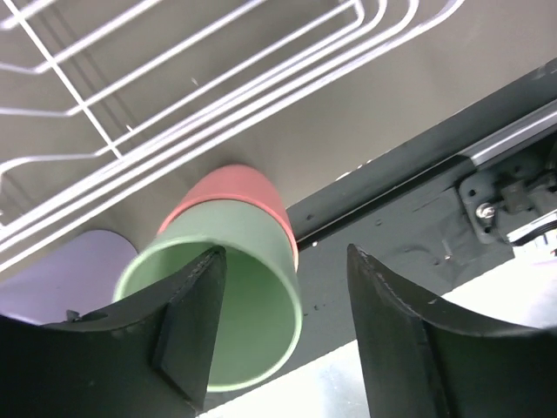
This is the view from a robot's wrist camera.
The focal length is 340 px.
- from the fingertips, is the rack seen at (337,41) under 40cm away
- yes
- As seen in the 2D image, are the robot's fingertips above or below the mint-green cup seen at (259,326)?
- The robot's fingertips appear above the mint-green cup seen at (259,326) in the 2D image.
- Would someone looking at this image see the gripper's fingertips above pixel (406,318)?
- Yes.
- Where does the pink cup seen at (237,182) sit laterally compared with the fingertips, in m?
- 0.029m left, approximately.
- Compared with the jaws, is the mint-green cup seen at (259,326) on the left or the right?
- Confirmed: left.
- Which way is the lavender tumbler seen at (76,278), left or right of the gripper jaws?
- Left.
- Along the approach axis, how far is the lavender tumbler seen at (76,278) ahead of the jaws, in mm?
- 20mm.
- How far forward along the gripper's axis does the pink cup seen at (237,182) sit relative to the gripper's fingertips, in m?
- 0.063m in the pointing direction.
